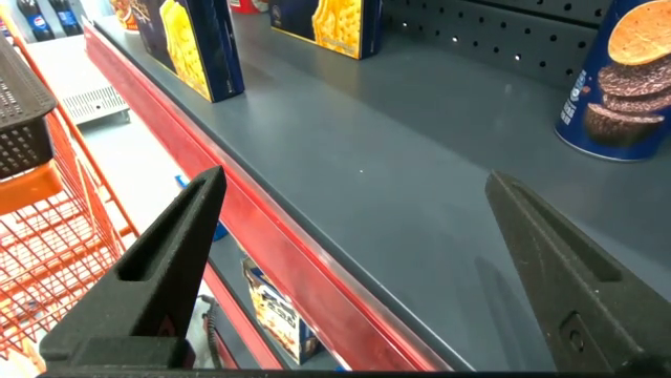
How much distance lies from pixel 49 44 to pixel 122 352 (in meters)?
1.753

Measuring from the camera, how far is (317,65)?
324 mm

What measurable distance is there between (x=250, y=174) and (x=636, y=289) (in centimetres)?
18.5

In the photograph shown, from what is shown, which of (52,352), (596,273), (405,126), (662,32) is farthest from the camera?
(405,126)

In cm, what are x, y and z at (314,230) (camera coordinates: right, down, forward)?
(-1.0, 2.1, 18.1)

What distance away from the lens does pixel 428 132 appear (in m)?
0.244

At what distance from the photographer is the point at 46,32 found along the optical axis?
134.1 cm

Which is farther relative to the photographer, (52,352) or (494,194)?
(494,194)

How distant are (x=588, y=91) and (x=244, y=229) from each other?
0.234m

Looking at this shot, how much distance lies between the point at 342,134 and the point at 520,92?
0.534 feet

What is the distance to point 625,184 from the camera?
0.206 m

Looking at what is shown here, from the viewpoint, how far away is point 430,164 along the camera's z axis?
0.219 meters

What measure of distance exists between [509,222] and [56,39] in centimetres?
177.6

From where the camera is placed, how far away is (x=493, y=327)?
0.143 metres

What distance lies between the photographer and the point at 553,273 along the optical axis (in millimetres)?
86

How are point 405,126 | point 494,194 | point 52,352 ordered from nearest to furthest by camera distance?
point 52,352
point 494,194
point 405,126

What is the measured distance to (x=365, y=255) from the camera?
0.168 meters

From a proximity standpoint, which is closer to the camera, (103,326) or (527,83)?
(103,326)

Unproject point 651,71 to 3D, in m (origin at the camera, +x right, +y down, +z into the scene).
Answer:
(0.175, -0.065, 0.185)

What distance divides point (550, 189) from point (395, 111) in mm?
119

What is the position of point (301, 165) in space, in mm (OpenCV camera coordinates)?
(-20, -16, 218)

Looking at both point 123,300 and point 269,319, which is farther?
point 269,319

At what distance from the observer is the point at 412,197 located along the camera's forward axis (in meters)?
0.197
